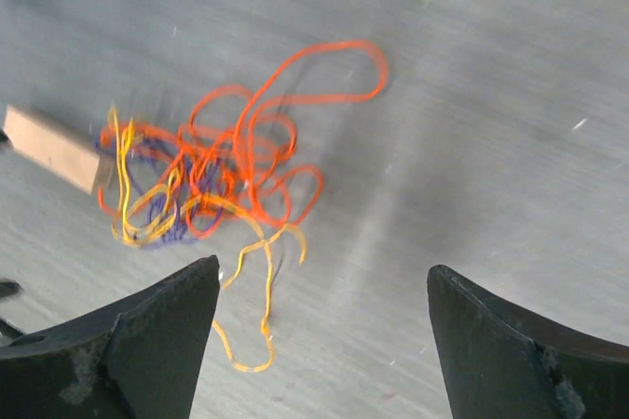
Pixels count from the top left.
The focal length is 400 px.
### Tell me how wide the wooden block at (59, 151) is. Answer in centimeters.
2.7cm.

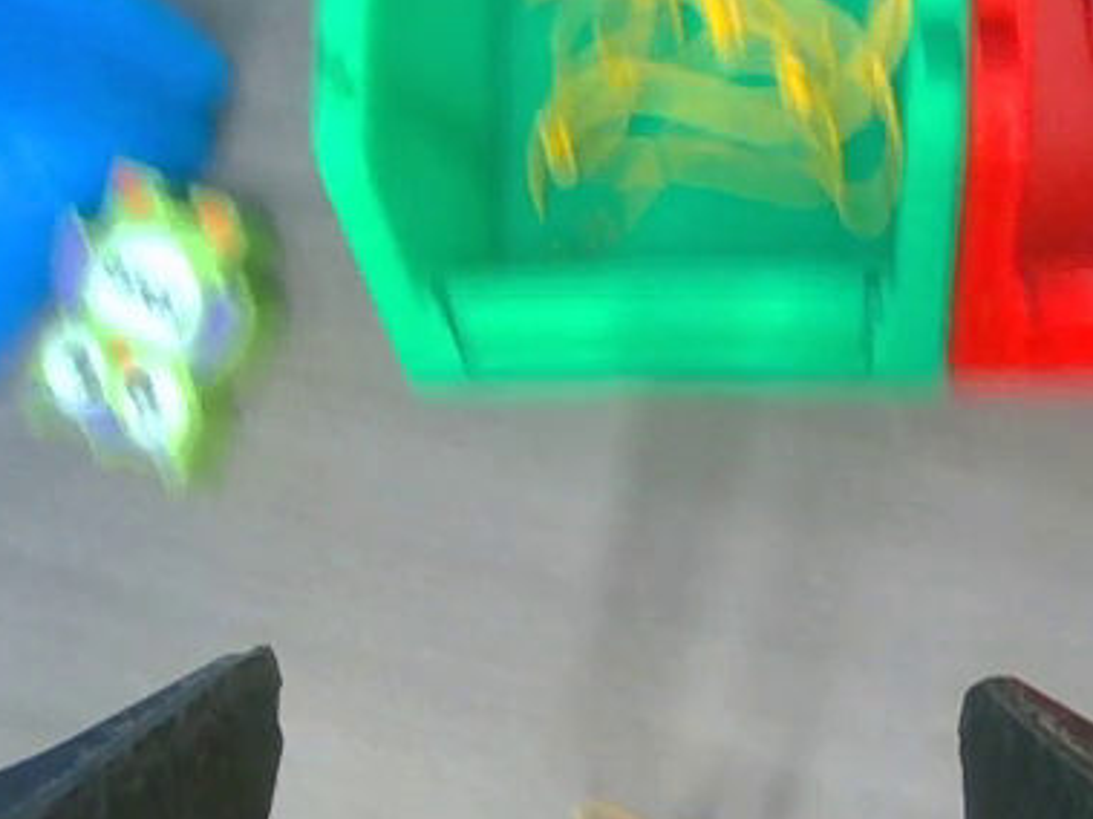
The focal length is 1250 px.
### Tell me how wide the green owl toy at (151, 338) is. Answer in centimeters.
5.2cm.

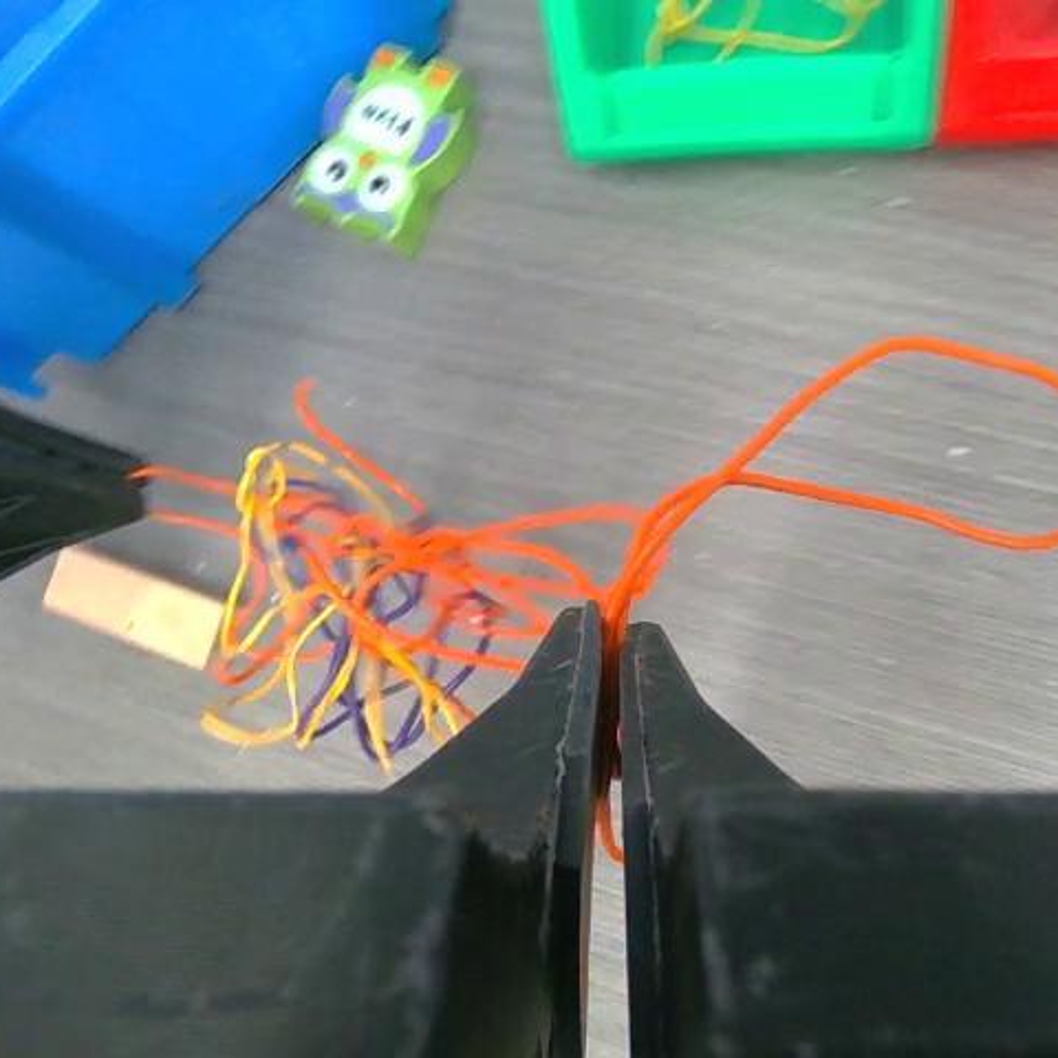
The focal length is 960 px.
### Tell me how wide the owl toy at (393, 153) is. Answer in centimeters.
5.5cm.

